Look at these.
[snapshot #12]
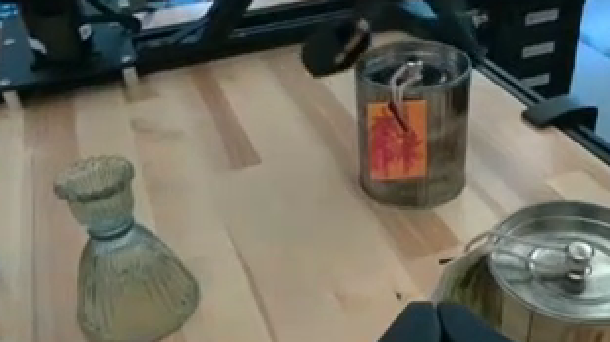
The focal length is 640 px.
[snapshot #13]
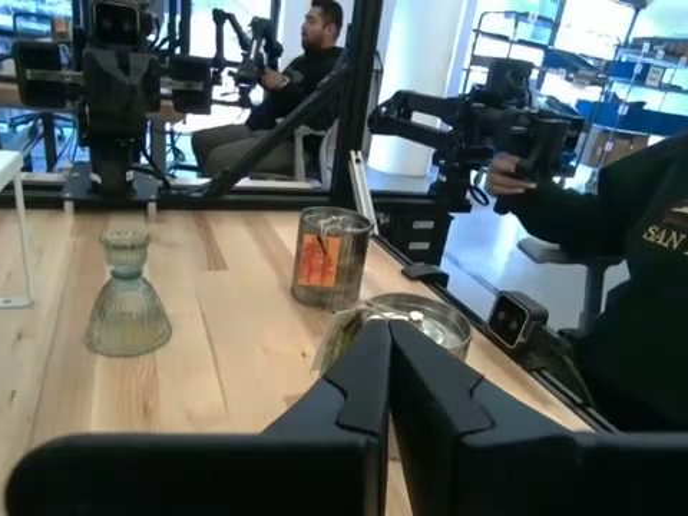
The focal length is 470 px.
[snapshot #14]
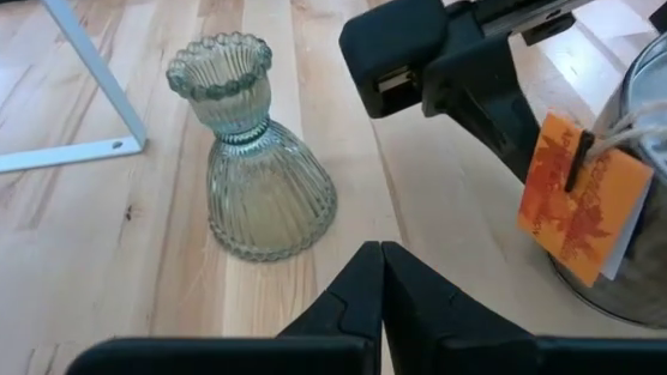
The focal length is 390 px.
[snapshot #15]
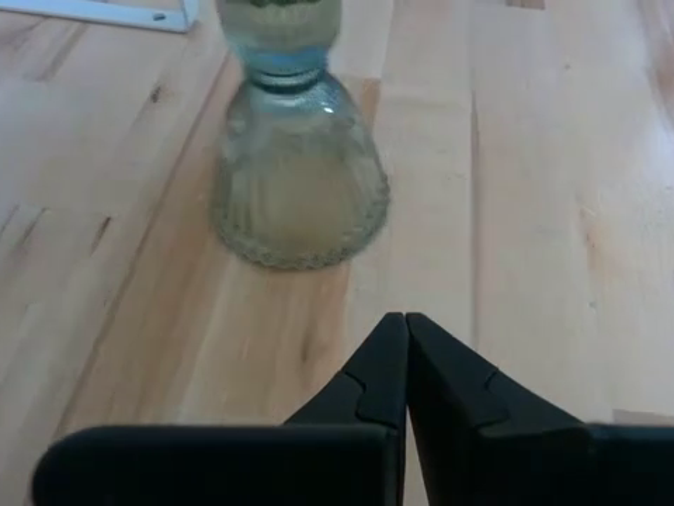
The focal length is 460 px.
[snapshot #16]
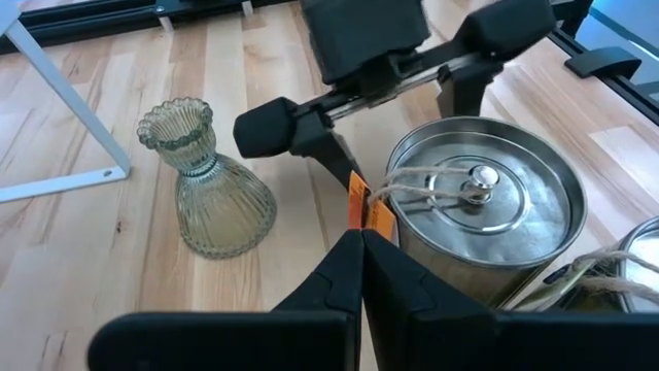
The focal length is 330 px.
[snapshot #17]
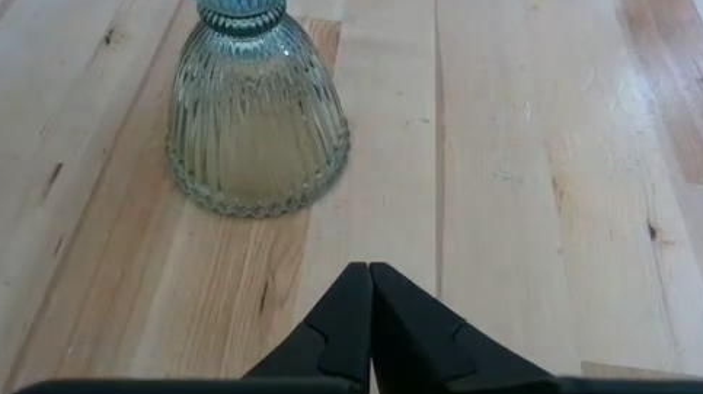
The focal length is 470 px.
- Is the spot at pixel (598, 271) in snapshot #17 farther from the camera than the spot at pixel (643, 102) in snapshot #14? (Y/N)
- Y
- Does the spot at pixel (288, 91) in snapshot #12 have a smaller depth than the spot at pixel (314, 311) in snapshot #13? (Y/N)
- N
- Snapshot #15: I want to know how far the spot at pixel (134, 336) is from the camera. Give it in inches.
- 6 inches
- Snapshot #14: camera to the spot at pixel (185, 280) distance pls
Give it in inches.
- 8 inches
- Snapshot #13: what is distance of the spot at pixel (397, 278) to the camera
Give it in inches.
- 25 inches
